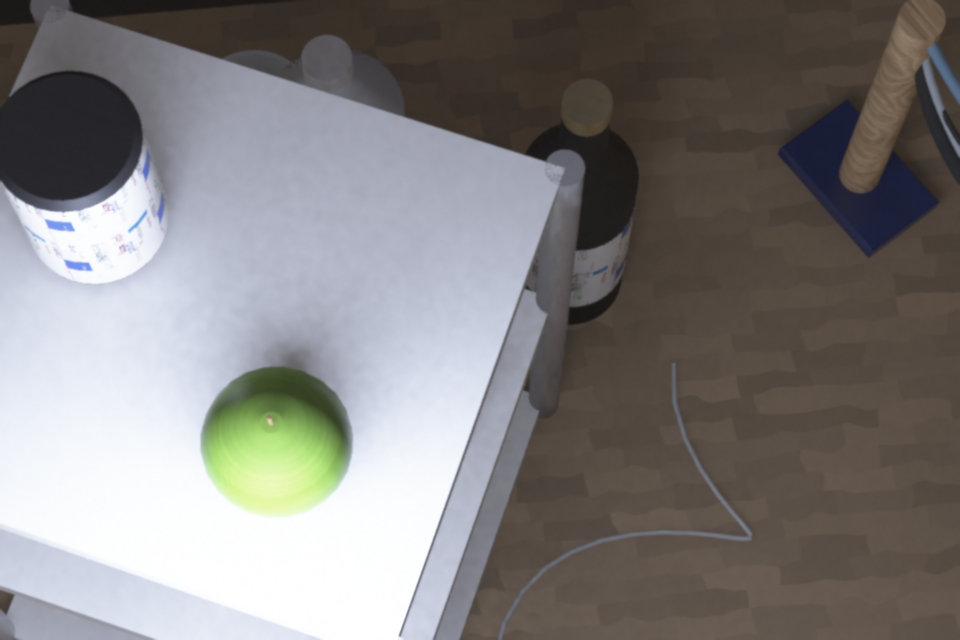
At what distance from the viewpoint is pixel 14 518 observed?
1191mm

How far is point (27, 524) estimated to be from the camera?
46.85 inches

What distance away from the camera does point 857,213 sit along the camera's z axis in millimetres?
1691

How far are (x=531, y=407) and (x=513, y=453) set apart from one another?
0.116 ft

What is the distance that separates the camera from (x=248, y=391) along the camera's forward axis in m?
1.15

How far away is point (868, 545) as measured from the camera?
162.8 centimetres

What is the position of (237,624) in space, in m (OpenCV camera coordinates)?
(-0.142, 0.178, 1.384)

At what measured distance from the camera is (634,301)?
1.69 meters

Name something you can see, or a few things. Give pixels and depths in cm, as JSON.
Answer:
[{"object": "can", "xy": [82, 176], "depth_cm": 113.2}]

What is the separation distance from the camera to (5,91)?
173.8 cm

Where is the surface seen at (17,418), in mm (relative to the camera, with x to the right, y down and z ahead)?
(-236, 50, 1208)

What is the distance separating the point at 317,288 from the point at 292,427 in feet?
0.39

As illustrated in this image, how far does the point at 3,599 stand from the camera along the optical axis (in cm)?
161.5

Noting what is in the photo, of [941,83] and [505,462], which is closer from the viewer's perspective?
[505,462]

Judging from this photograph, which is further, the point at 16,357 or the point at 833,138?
the point at 833,138

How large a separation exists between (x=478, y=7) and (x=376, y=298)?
0.58 meters

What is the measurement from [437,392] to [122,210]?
0.19m

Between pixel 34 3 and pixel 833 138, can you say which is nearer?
pixel 34 3
